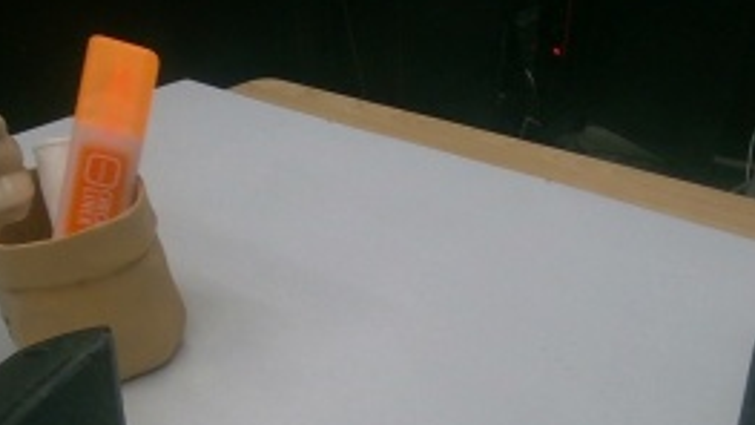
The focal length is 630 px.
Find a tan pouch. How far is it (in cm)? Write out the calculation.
Location: (78, 282)
Endpoints: (1, 312), (164, 258)
Span in pixels = √((164 - 1)² + (312 - 258)²) = 172 px
Physical span ≈ 6.5 cm
Depth = focal length × physical span / span in pixels = 630 × 6.5 / 172 = 23.8 cm
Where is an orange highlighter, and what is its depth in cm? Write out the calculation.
Location: (119, 64)
Endpoints: (73, 135), (138, 147)
Span in pixels = √((138 - 73)² + (147 - 135)²) = 66 px
Physical span ≈ 2.5 cm
Depth = focal length × physical span / span in pixels = 630 × 2.5 / 66 = 23.9 cm
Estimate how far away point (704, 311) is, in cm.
30.0
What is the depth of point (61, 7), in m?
1.057
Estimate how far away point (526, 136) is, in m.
2.013
